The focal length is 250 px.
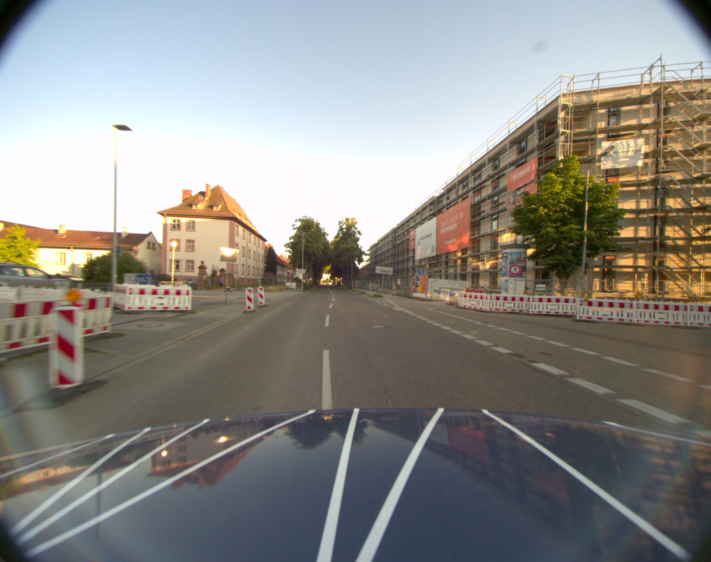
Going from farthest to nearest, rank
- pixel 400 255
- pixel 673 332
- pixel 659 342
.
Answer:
pixel 400 255, pixel 673 332, pixel 659 342

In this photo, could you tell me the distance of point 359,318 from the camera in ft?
36.0

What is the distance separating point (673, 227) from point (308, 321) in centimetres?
2681

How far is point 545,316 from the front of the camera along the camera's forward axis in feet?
45.7

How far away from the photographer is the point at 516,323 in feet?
37.3

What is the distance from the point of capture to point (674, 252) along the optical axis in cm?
1705

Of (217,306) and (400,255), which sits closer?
(217,306)

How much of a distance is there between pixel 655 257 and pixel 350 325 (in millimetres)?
24263

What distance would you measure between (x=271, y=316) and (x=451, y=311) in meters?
10.7

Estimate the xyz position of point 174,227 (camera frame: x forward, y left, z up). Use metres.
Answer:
(42.26, 30.94, 9.44)

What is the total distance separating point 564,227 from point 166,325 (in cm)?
2099

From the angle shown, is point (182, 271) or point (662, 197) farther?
point (182, 271)

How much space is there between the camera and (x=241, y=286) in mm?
40518

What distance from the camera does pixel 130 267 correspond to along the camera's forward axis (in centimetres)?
1459

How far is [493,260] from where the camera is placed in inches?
1046

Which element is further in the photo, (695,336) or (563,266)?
(563,266)

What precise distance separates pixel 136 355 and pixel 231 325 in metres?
4.21

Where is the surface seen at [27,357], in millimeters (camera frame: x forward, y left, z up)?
(4662, 6155, -1366)

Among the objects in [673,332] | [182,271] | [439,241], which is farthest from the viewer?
[182,271]

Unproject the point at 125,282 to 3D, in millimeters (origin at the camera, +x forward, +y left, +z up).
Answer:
(14349, 13290, 97)

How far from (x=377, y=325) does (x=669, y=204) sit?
2464cm

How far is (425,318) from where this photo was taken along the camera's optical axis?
11727 millimetres

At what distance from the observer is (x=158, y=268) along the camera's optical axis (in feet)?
147
